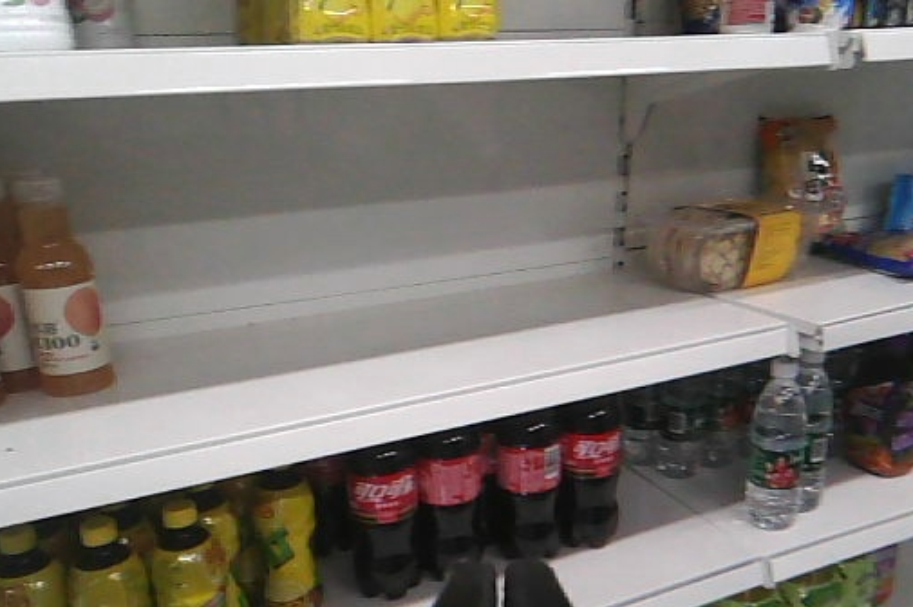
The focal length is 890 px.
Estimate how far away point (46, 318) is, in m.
0.81
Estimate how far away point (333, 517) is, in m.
1.05
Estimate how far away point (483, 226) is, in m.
1.15
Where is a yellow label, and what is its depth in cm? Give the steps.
Location: (286, 513)
Opposite edges: (262, 545), (310, 542)
Apparent size = √((310 - 262)² + (545 - 542)²) = 48 px
Real size ≈ 5.1 cm
Distance from the camera = focal length × real size / apparent size = 890 × 5.1 / 48 = 94.6 cm
